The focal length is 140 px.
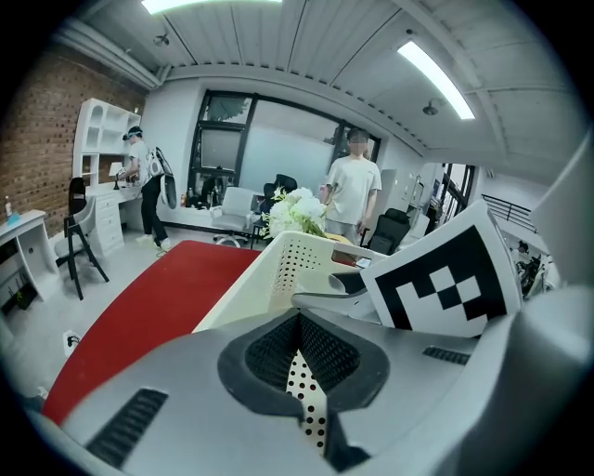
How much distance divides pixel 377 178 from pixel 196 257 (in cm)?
153.4

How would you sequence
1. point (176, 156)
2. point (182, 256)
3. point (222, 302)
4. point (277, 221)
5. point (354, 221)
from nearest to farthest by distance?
point (222, 302) < point (277, 221) < point (182, 256) < point (354, 221) < point (176, 156)

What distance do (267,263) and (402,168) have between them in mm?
3540

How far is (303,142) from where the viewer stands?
7.410ft

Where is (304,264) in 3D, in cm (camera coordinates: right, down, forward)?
(1.5, 4.1, 24.0)

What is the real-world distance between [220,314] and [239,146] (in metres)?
2.75

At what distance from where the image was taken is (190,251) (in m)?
0.35

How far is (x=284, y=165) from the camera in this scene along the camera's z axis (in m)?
2.38

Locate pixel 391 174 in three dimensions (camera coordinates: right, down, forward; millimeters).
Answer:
(1684, -1180, 2082)

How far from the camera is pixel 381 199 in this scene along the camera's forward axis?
2.29m

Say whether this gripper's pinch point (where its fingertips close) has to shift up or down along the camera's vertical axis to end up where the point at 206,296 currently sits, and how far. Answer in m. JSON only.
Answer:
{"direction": "down", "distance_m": 0.058}

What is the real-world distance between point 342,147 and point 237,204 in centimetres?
220.4

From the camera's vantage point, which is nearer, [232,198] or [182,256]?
[182,256]

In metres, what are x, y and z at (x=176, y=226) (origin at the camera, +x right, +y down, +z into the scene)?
(-2.140, -0.256, 2.064)

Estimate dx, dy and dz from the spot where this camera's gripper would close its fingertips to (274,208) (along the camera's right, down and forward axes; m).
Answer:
(-0.059, -0.127, 0.206)

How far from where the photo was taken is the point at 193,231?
2103 millimetres

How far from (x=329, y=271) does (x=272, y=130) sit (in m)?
2.76

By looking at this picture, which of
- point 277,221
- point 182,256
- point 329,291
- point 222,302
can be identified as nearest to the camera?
point 222,302

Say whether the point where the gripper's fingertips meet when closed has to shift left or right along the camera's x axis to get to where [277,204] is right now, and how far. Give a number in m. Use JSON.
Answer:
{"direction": "left", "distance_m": 0.051}

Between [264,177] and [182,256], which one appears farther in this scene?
[264,177]

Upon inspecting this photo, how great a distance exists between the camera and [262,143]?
2.15 m

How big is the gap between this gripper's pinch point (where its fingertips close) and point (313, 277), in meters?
0.10

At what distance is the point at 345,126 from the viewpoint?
2.20m

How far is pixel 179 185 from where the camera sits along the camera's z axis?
1837 mm

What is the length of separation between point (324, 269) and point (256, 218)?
1.89 m

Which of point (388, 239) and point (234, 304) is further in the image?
point (388, 239)

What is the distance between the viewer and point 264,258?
137 mm
